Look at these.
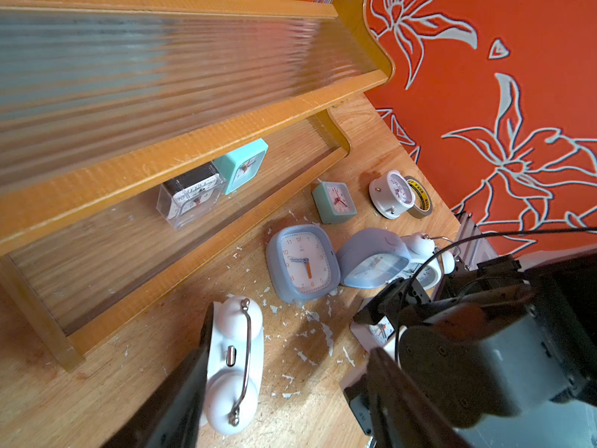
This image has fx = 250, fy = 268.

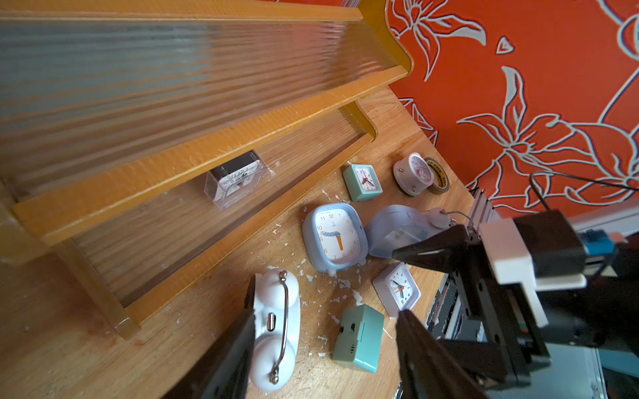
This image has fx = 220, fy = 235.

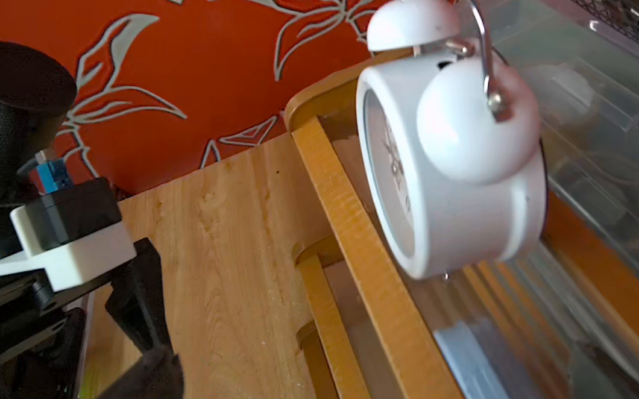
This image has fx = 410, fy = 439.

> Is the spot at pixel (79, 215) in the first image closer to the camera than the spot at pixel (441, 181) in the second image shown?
yes
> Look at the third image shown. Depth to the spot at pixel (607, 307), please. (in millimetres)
156mm
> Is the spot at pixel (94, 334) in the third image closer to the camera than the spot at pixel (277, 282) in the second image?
no
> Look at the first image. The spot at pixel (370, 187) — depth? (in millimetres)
524mm
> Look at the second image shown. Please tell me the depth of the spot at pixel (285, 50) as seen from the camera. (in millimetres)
246mm
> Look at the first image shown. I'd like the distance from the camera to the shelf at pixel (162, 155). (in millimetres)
141mm
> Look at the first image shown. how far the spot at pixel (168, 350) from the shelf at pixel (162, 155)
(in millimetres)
186mm
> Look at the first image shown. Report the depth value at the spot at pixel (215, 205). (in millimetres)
322mm
